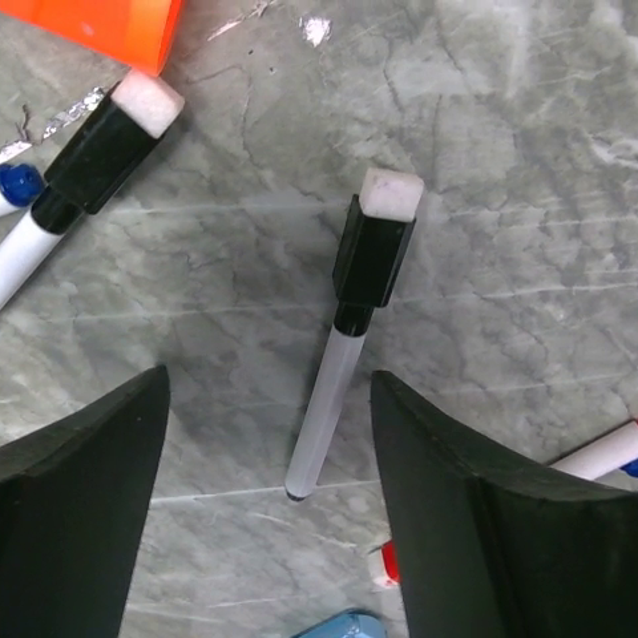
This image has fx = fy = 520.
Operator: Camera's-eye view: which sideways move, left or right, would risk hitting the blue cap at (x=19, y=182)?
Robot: Left
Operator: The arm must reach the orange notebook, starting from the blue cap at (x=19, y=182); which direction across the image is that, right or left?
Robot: Right
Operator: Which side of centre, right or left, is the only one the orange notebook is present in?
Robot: Left
